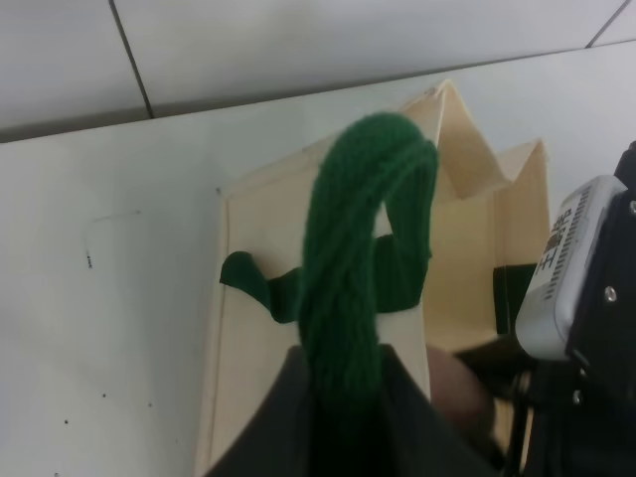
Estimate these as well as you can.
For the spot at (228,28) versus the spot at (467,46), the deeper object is the spot at (467,46).
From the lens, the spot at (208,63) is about 477 millimetres away.
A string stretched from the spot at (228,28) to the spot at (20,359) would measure 289 millimetres.
